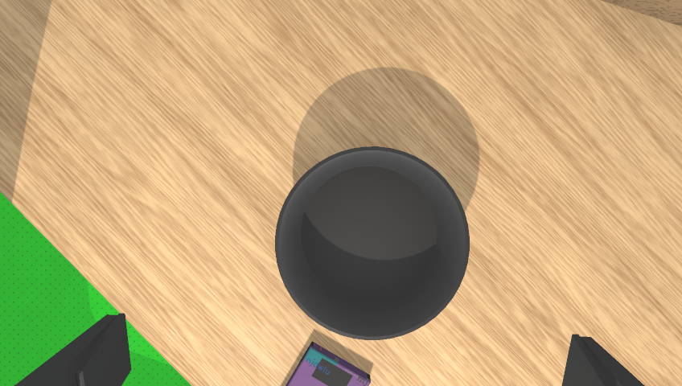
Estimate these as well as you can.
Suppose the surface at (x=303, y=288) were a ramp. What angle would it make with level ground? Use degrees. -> 81
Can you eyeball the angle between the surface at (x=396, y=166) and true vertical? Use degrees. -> 13
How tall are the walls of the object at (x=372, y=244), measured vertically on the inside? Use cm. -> 5.6
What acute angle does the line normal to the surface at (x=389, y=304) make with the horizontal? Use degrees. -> 14
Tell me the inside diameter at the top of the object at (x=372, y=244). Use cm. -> 12.0
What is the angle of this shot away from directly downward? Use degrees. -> 2
